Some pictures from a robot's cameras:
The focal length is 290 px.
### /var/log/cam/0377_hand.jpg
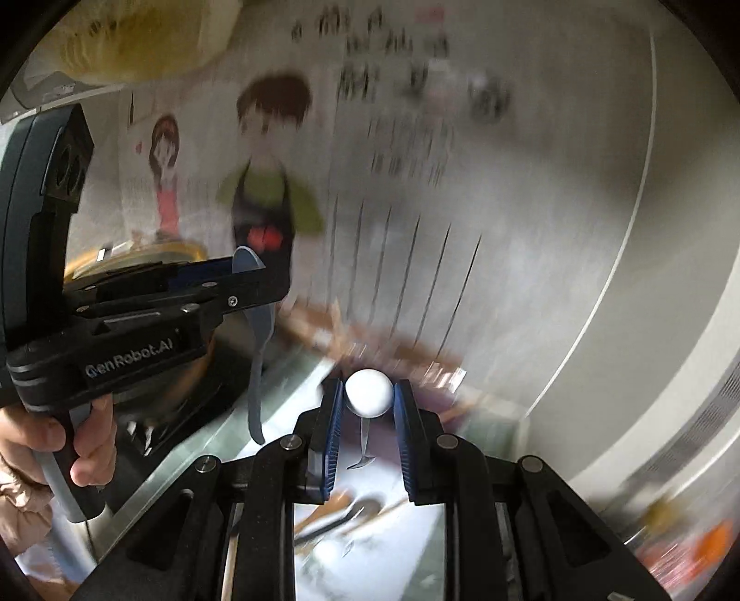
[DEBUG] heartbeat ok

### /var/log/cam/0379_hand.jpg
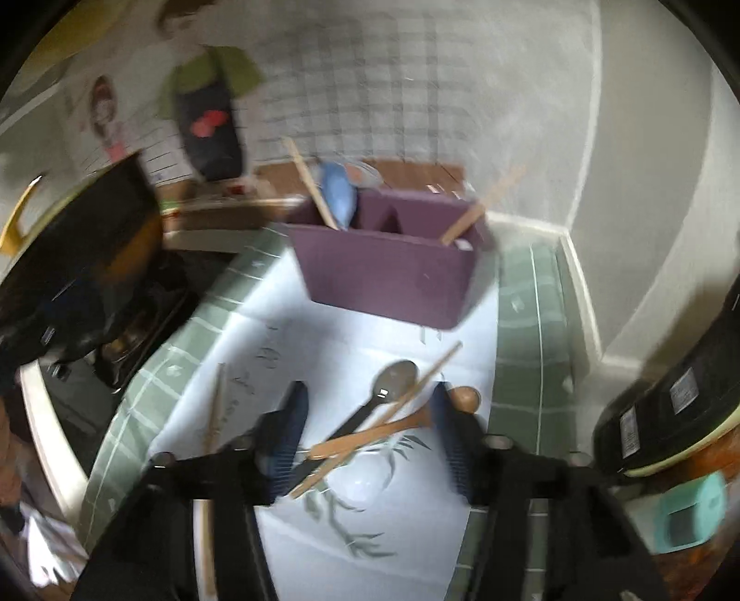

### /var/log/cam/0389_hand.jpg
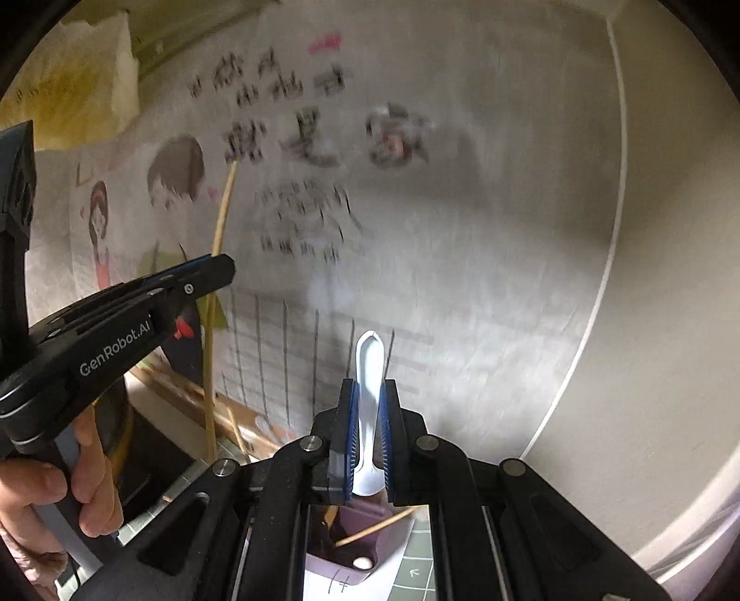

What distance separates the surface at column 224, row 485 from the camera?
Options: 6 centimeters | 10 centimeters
6 centimeters
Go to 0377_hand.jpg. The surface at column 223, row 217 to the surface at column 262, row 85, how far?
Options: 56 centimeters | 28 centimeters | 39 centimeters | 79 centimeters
28 centimeters
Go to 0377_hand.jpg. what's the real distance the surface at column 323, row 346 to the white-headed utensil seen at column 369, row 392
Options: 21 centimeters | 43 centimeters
43 centimeters
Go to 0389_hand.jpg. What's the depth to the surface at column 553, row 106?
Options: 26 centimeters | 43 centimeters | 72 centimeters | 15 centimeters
15 centimeters
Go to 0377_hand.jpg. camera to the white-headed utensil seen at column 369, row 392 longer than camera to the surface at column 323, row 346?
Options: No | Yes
No
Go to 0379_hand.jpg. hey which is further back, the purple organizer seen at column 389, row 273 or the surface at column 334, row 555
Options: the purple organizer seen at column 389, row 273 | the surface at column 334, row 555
the purple organizer seen at column 389, row 273
